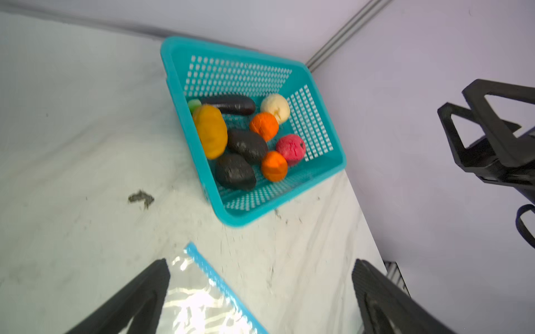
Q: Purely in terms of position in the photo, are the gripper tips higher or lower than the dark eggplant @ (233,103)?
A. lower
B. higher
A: A
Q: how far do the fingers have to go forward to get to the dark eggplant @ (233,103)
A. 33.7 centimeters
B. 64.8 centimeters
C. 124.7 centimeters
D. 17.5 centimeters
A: A
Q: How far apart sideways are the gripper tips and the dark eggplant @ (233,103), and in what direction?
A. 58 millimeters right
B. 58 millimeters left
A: B
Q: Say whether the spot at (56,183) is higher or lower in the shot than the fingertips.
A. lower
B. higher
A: B
